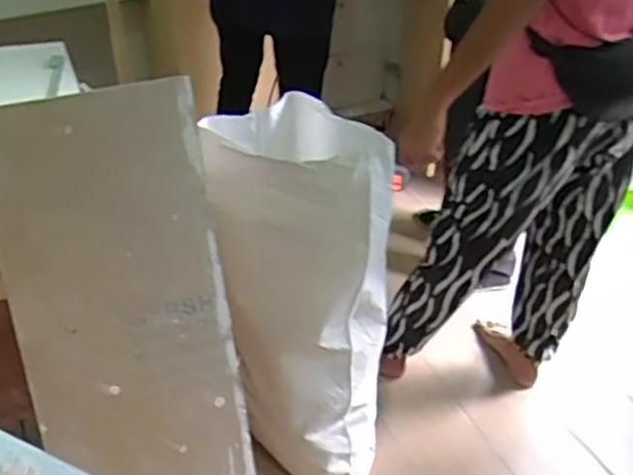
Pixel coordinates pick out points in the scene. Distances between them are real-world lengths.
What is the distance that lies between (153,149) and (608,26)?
80.3 centimetres

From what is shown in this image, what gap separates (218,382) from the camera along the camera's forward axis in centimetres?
114.9

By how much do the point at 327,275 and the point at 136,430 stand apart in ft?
1.594

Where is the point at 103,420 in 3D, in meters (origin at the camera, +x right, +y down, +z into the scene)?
(-0.345, 0.298, 1.095)

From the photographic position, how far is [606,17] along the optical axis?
1.241m

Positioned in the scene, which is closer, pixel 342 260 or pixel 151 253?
pixel 151 253

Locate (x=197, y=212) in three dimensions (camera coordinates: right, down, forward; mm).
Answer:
(-186, -39, 1071)

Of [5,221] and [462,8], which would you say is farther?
[462,8]

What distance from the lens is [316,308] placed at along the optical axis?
143.4cm

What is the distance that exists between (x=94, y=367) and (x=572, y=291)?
117.9cm

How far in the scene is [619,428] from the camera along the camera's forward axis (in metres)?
1.906

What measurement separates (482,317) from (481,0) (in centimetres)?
90.5

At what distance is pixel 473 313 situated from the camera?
2.138m

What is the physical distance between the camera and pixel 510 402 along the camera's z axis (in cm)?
191.7

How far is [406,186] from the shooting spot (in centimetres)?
256.6

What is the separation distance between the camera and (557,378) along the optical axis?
1978 mm

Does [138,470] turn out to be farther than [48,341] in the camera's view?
Yes

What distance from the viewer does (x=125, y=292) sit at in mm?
1038

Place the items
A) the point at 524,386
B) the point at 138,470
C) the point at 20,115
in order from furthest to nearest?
the point at 524,386 → the point at 138,470 → the point at 20,115

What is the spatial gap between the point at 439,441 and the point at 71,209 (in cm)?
120.2

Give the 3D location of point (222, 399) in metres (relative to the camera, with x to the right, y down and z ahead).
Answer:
(-0.158, 0.270, 1.154)

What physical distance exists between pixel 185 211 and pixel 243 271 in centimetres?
35.3

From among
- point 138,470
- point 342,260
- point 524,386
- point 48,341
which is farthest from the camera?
point 524,386
